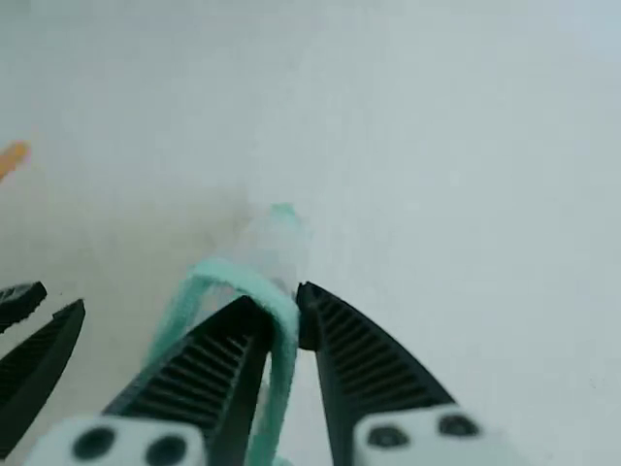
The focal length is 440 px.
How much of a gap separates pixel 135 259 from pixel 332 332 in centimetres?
27.1

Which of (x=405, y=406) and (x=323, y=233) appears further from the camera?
(x=323, y=233)

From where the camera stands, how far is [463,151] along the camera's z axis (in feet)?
1.275

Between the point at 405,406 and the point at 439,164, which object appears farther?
the point at 439,164

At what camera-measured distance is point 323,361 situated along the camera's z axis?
10.8cm

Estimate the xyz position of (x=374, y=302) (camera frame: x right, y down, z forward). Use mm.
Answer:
(43, 55, 351)

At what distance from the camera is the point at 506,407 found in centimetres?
34.0

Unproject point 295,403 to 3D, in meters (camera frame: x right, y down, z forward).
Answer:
(-0.019, 0.126, 0.326)

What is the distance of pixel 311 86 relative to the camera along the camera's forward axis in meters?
0.390

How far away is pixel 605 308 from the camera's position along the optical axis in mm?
368

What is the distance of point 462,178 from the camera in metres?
0.383

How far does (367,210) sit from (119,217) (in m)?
0.200

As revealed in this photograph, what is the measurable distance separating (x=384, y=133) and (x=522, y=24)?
18.4cm

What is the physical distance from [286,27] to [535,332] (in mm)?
341

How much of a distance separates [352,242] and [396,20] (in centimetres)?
21.8

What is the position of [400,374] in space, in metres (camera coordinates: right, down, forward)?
(0.017, 0.031, 0.097)

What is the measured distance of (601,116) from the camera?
1.350 ft

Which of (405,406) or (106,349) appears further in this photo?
(106,349)

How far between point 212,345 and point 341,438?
0.037 m

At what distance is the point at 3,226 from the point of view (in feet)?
1.112

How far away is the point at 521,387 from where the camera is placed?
345 millimetres
